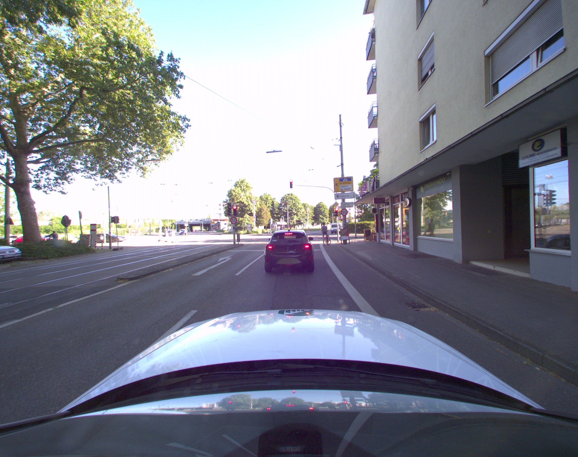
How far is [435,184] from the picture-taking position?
878cm

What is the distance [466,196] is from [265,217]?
2327 inches

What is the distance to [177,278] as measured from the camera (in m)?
6.62

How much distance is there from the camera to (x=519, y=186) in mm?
7161

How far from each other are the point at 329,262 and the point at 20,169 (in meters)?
21.1

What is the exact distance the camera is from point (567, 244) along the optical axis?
407cm

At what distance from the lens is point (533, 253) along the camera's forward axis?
485cm

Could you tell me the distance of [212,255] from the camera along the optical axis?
39.4ft

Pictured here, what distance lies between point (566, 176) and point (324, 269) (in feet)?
19.4

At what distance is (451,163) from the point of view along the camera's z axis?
6.89 meters

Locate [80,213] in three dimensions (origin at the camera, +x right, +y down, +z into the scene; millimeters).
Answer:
(-15721, -1010, 15993)

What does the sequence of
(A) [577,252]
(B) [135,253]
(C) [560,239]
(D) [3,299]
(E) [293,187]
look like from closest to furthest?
(A) [577,252] → (C) [560,239] → (D) [3,299] → (B) [135,253] → (E) [293,187]

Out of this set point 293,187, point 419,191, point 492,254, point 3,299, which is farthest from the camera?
point 293,187

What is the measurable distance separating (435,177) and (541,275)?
16.5 ft

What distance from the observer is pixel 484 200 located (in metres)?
6.97

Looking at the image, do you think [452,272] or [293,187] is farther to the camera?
[293,187]

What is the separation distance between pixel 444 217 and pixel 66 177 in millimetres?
27176

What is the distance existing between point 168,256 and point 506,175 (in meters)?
15.1

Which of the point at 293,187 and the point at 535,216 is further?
the point at 293,187

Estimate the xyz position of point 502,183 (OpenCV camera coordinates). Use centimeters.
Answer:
(687, -141, 711)

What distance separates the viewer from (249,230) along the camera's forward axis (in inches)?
2225

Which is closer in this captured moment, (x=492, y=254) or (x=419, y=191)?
(x=492, y=254)

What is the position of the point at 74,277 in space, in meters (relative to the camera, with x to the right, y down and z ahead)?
(-7.17, 1.64, 7.08)
